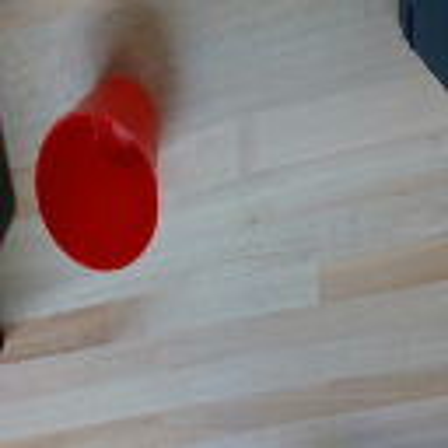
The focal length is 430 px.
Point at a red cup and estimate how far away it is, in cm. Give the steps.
Location: (96, 190)
Edge pixels: (36, 176), (154, 171)
Apparent size = √((154 − 36)² + (176 − 171)²) = 118 px
Real size ≈ 8.6 cm
Depth = focal length × real size / apparent size = 430 × 8.6 / 118 = 31.3 cm
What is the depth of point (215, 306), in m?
0.40
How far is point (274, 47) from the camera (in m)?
0.31
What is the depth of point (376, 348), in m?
0.41
